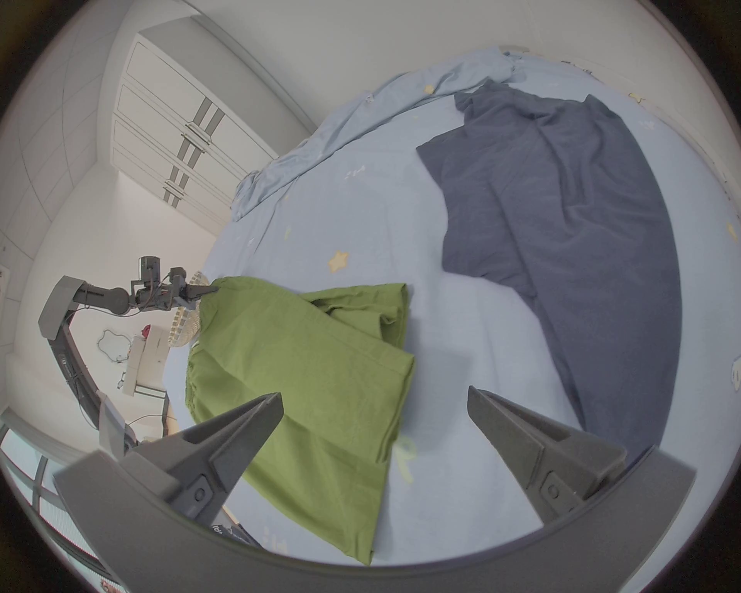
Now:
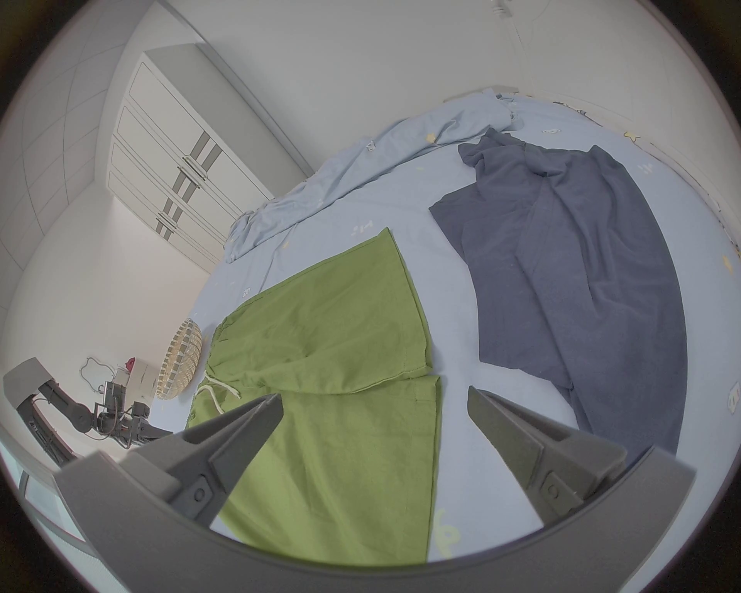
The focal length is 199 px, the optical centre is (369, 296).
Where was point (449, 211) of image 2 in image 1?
[434, 149]
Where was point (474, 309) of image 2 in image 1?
[443, 228]
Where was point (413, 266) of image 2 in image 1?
[395, 198]
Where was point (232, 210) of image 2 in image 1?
[237, 172]
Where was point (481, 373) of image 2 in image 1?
[443, 283]
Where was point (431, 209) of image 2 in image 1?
[418, 148]
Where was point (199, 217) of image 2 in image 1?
[206, 181]
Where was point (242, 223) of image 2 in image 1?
[247, 182]
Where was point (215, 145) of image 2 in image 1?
[218, 109]
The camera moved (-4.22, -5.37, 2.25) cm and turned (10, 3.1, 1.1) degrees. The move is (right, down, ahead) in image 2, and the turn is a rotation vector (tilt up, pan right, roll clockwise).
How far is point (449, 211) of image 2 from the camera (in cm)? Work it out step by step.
In image 1: (434, 149)
Lens distortion: too large to triangulate
Depth ≈ 29.1 cm
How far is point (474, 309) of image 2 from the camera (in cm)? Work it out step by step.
In image 1: (443, 228)
Lens distortion: small
Without the rotation = (443, 228) rotated by (-10, -3.1, -1.1) degrees = (427, 265)
Parallax in x = 427 - 474 = -47 px
Pixels from centre = 427 - 369 = 58 px
Depth = (focal length × move right - pixels from centre × move ahead) / parallax = (199 × (-4.22) - 58 × 2.25) / (-47) = (-839.78 - 130.5) / (-47) = -970.28 / (-47) = 20.6 cm
